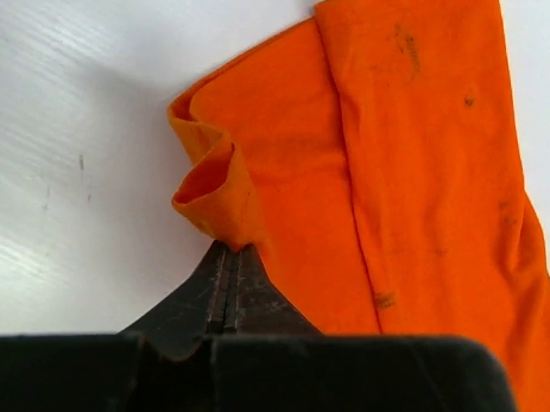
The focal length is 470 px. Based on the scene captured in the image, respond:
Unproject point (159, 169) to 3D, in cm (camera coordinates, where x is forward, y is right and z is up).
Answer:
(24.7, -6.2, 2.0)

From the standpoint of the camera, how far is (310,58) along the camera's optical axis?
253mm

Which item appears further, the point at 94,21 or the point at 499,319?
the point at 499,319

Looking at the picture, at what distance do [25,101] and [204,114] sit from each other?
0.088 metres

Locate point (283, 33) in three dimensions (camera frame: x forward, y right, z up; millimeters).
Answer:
(247, 4, 92)

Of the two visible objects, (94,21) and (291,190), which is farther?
(291,190)

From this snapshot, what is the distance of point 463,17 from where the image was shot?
0.269m

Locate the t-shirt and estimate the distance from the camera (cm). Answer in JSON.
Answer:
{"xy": [417, 170], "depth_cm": 28.7}

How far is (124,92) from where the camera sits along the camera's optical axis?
23.2 centimetres

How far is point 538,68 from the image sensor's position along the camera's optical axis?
296 millimetres

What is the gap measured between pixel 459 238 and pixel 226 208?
21.1 cm

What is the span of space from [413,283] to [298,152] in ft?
0.389

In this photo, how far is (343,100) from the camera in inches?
10.17

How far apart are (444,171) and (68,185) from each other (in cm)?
22.0

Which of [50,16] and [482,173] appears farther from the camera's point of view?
[482,173]

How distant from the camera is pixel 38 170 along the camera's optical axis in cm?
23.0

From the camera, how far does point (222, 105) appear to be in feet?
0.799

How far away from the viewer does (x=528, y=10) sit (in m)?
0.284
